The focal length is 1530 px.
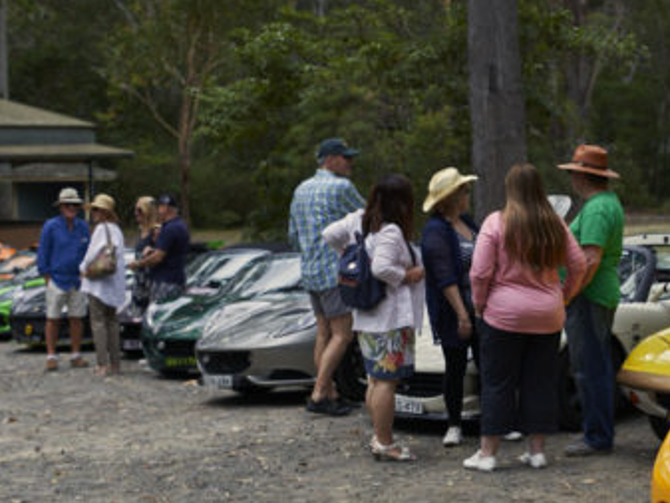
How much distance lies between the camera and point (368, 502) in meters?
8.43

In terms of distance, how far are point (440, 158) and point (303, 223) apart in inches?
639

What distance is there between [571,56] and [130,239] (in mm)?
13945

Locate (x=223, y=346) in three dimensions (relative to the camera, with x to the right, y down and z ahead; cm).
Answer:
(-89, 77, 1260)

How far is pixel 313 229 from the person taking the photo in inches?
457

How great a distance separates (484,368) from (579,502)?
3.95 feet

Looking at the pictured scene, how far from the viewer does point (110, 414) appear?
1248 cm

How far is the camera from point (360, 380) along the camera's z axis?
1232cm

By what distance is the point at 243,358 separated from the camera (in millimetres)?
12543

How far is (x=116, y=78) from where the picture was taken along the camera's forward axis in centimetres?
4119

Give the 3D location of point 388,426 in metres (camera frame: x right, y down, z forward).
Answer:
(0.34, 1.10, 9.64)

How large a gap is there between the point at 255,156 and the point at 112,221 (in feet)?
73.9

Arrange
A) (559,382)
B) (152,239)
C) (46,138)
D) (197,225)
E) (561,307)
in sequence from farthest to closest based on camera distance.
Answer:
(197,225) > (46,138) > (152,239) > (559,382) > (561,307)

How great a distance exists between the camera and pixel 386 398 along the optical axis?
9.54m

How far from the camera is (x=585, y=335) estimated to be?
9.40m

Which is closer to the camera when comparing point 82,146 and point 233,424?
point 233,424

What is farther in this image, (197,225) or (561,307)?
(197,225)

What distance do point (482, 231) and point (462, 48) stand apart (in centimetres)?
2008

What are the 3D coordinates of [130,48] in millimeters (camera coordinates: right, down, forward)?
(-5095, -5111, 39867)

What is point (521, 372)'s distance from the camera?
902 cm

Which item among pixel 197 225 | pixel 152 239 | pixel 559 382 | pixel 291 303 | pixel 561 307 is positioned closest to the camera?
pixel 561 307

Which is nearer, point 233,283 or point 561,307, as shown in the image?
point 561,307

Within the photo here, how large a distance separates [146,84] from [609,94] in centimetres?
2627
